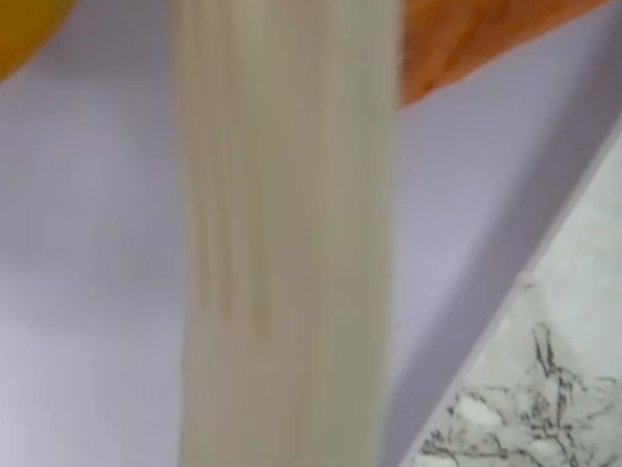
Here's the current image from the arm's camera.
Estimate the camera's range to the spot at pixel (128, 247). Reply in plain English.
The camera sees the spot at pixel (128, 247) at a depth of 12.4 cm.
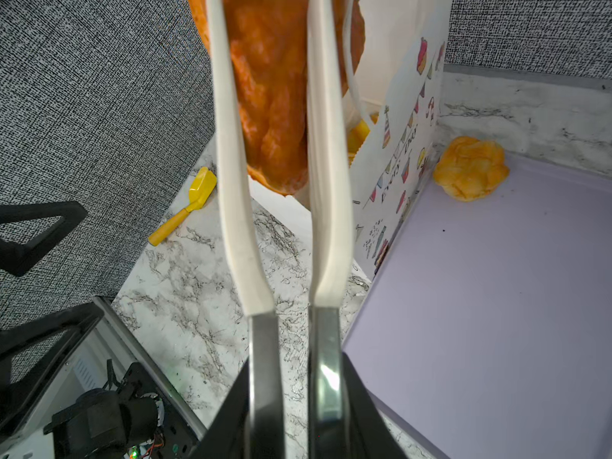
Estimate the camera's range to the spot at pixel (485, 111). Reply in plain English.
The camera sees the spot at pixel (485, 111) at a depth of 41.7 cm.
